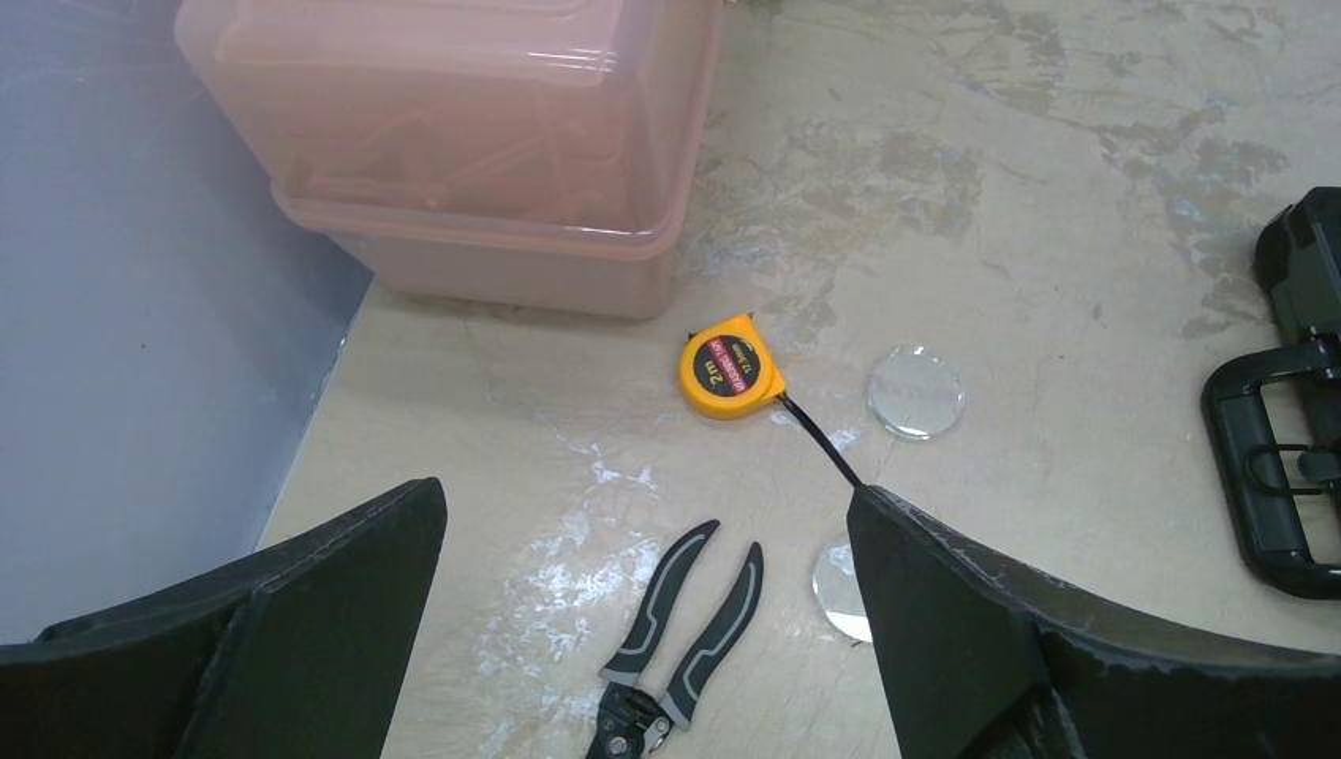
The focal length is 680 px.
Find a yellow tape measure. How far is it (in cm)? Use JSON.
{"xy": [732, 380], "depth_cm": 41.1}
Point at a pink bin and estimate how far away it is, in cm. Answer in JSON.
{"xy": [472, 130], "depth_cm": 28.9}
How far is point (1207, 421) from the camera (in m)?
0.409
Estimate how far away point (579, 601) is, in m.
0.389
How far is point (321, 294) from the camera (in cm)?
47.1
